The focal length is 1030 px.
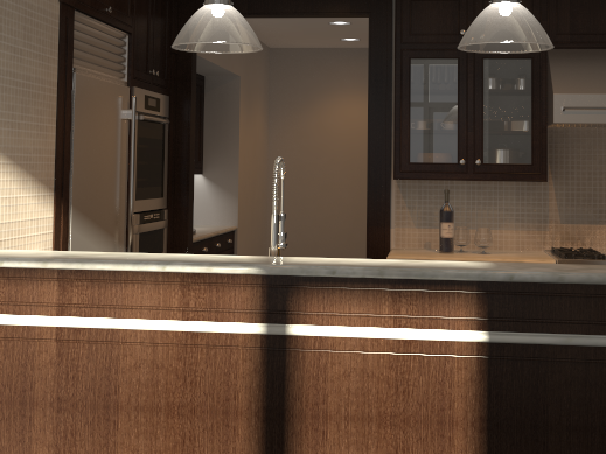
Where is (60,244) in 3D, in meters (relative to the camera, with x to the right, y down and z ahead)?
(-1.09, 0.08, 4.67)

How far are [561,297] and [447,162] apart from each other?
3.05 metres

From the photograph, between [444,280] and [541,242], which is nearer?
[444,280]

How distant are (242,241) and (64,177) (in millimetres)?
4279

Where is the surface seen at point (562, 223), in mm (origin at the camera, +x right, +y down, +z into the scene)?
(1592, -25, 6391)

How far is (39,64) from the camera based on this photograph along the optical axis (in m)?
4.32

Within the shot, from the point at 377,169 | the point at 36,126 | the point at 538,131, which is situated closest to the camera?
the point at 36,126

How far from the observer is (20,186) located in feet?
13.7

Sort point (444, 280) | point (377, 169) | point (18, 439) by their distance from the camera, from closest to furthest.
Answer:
1. point (444, 280)
2. point (18, 439)
3. point (377, 169)

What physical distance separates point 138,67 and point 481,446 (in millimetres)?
3353

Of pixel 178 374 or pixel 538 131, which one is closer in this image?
pixel 178 374

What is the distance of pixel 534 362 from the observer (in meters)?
3.20

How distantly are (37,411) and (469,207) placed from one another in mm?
3661

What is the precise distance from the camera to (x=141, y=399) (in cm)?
336

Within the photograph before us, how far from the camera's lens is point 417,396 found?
325cm

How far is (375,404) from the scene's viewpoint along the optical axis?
3264 millimetres

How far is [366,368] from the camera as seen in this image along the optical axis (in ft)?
10.7

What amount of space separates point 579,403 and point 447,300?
0.49 meters

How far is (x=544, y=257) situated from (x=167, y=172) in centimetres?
236

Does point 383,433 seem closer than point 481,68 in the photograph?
Yes

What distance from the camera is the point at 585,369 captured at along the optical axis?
125 inches

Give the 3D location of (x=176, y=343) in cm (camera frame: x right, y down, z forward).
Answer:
(-40, 36, 332)

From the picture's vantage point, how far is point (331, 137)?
10083 millimetres
